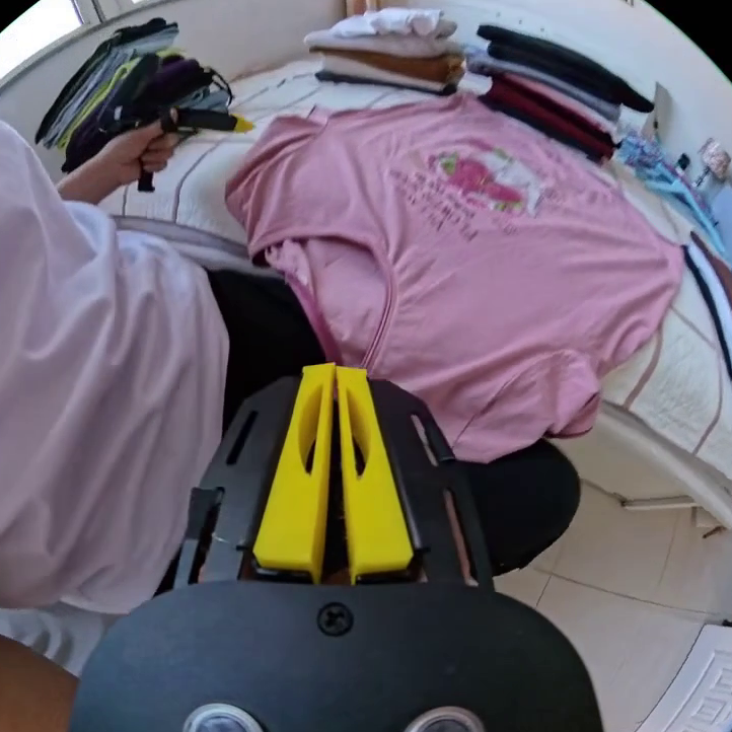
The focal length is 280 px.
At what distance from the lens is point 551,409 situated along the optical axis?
258 millimetres

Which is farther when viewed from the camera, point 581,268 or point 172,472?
point 581,268

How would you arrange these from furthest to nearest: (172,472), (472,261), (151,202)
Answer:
(151,202) → (472,261) → (172,472)

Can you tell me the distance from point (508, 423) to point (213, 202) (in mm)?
531

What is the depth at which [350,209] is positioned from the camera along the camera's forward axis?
0.34m

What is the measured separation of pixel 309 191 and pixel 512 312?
11.72 inches

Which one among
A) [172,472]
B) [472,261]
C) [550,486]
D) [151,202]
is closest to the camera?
[172,472]

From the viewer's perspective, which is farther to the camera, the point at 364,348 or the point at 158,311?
the point at 364,348

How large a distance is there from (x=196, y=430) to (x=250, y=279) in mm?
213

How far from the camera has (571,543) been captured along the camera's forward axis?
0.71 meters

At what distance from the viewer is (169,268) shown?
0.24 m

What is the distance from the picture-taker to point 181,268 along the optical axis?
25.1 centimetres

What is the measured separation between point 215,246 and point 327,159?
245 mm

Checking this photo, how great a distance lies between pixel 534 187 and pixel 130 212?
0.76m

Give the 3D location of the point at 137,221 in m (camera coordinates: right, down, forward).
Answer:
(-0.475, -0.334, 0.452)

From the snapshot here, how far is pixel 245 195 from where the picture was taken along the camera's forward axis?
1.170 ft

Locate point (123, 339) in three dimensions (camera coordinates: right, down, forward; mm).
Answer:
(-170, -26, 157)

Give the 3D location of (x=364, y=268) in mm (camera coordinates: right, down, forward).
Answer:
(-1, -119, 340)

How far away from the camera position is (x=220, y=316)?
10.75 inches

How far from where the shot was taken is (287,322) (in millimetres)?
305

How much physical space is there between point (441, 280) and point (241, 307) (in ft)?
0.74

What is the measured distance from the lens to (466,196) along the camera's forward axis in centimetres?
33.5

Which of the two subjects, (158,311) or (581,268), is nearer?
(158,311)
